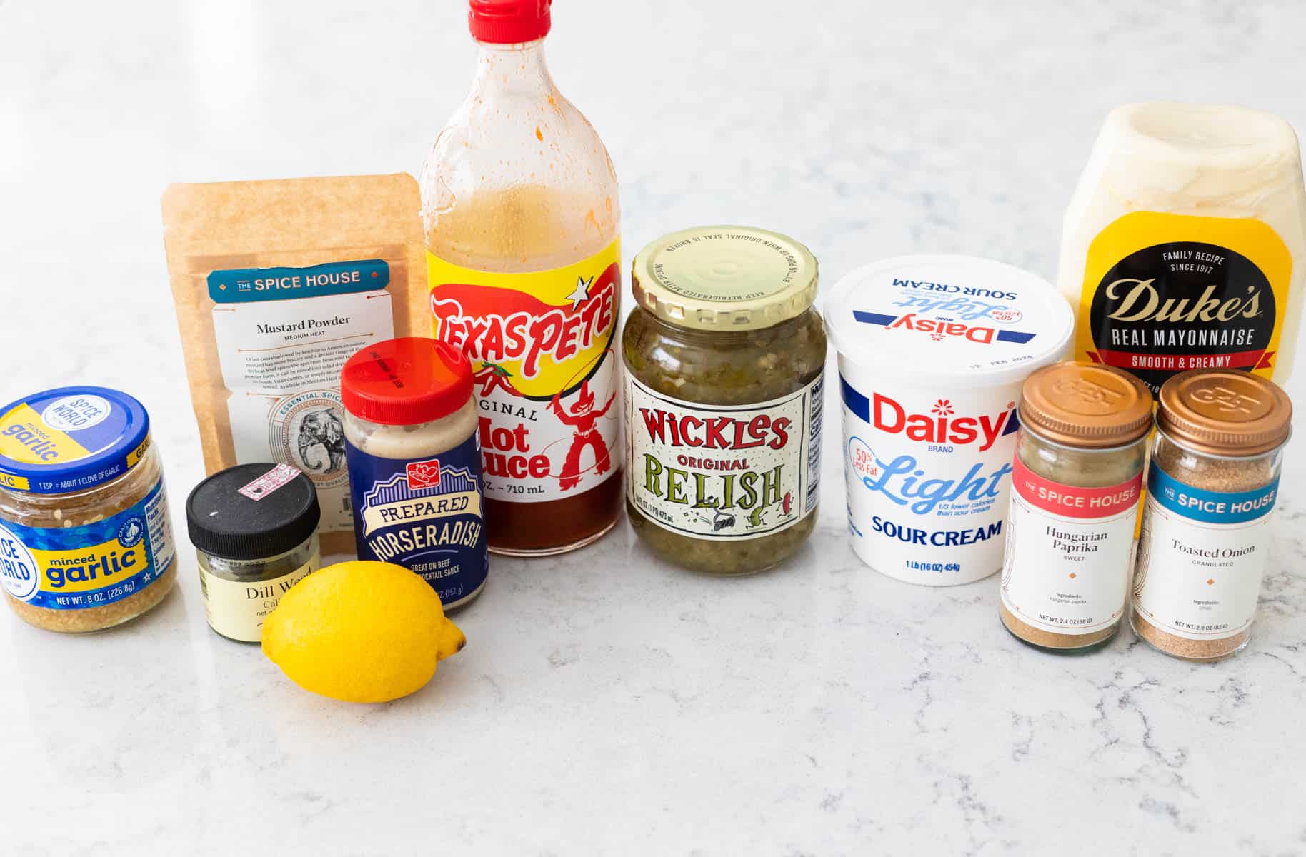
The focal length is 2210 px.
object length the lemon at (359,631) - 0.082 m
object length the kraft paper spice pouch - 0.165 m
object length the sour cream lid at (949,321) - 0.109 m
